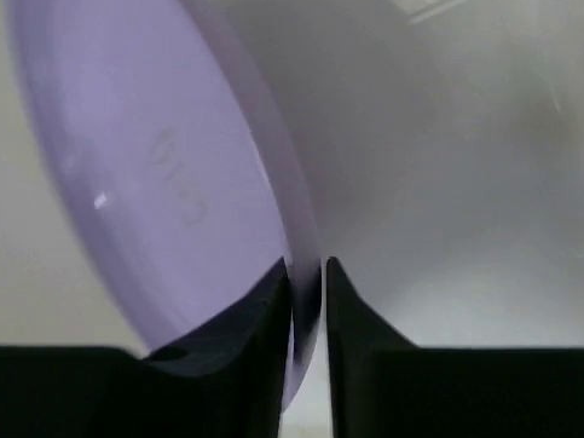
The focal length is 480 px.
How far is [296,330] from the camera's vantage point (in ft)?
0.420

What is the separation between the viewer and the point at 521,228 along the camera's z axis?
174 millimetres

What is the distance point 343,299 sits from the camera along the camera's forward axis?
10.5 centimetres

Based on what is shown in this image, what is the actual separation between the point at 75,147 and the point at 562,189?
20.5cm

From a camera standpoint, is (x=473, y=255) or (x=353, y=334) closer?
(x=353, y=334)

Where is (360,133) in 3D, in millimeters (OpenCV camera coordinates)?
(30, -36, 200)

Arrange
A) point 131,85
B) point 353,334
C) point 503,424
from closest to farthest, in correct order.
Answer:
point 503,424
point 353,334
point 131,85

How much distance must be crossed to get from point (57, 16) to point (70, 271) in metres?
0.233

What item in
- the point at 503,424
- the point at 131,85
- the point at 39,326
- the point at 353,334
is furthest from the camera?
the point at 39,326

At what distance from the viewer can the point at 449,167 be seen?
0.184m

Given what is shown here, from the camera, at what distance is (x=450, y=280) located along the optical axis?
197mm

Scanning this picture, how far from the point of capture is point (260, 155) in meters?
0.113

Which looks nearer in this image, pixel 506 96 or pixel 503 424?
pixel 503 424

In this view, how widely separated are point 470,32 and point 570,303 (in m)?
0.108

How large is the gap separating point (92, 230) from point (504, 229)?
0.190 meters

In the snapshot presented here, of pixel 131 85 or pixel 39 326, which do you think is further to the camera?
pixel 39 326

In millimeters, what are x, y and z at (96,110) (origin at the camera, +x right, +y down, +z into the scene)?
(-80, -45, 200)

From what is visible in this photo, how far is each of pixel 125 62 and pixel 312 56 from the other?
0.251 ft

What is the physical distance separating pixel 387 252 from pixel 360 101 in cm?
6.7

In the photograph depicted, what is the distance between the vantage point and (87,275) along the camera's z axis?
0.353 m

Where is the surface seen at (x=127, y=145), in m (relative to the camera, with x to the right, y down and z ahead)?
(-0.066, -0.030, 0.196)

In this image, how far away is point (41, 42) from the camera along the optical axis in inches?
7.58

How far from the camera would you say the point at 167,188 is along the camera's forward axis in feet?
0.617
